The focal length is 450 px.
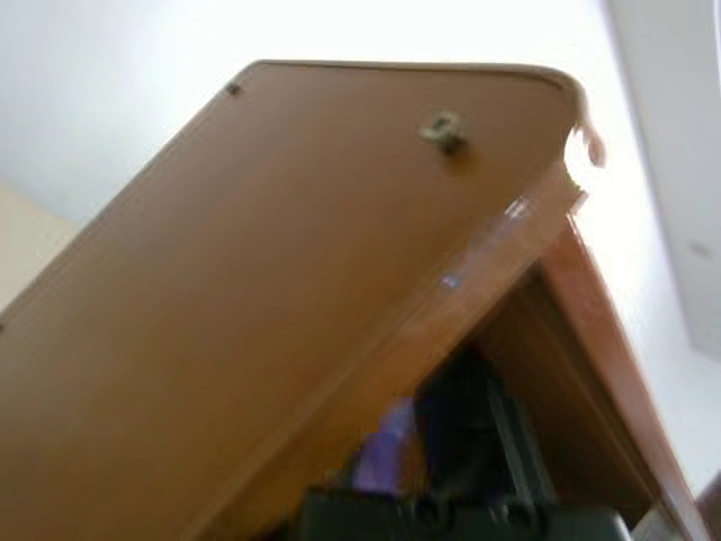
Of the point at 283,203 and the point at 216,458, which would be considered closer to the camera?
the point at 216,458

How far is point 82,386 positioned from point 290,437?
64mm

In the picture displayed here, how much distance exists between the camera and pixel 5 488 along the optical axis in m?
0.085

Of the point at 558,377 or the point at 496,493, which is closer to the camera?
the point at 496,493

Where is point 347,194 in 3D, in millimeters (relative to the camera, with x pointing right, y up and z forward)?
(-3, 15, 88)

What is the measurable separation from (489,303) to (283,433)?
34 mm

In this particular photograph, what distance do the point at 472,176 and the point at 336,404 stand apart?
41 millimetres

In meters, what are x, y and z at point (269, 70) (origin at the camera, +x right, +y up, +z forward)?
(-0.035, 0.079, 0.173)

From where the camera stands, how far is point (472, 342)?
0.114m

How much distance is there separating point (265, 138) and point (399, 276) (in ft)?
0.270

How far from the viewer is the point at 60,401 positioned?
97mm

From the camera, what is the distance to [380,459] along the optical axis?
0.330ft

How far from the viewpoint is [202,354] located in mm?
81

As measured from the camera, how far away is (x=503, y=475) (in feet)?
0.253

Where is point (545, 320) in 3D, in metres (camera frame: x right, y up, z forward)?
(0.039, -0.010, 0.093)

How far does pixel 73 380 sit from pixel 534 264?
0.333 feet

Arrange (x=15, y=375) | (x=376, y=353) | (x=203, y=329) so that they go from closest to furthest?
1. (x=376, y=353)
2. (x=203, y=329)
3. (x=15, y=375)

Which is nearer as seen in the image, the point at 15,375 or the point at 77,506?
the point at 77,506

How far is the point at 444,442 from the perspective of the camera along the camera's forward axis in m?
0.084

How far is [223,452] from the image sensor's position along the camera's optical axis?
0.210ft

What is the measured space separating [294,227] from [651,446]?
13.1 cm

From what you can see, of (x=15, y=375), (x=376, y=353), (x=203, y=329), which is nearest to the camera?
(x=376, y=353)

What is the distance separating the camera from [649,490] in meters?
0.168
